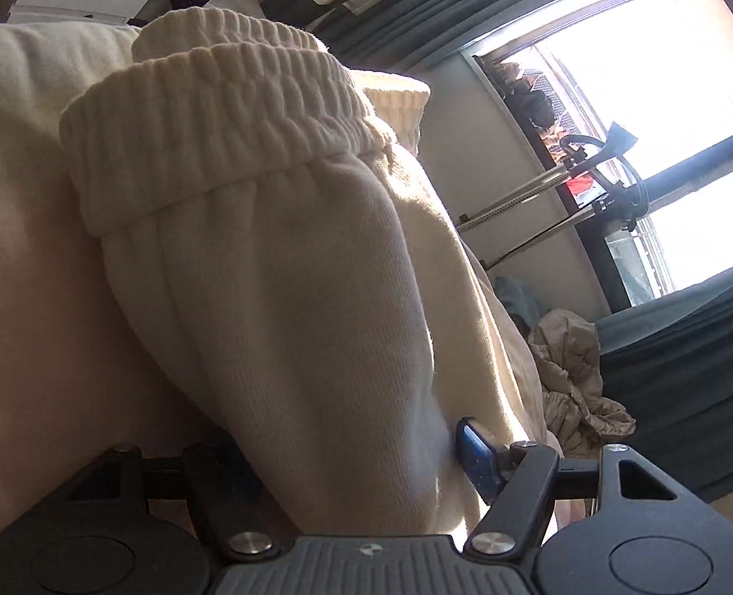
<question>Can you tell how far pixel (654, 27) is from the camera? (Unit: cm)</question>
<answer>I'd say 117.0 cm.</answer>
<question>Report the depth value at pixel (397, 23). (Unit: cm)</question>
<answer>About 132.7 cm from the camera.</answer>
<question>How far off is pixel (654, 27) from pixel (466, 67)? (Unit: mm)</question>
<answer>952 mm</answer>
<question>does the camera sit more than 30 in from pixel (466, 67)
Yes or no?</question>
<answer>Yes</answer>
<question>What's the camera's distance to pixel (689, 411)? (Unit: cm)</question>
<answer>Maybe 131.8 cm.</answer>
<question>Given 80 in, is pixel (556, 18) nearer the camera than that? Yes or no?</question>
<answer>Yes</answer>
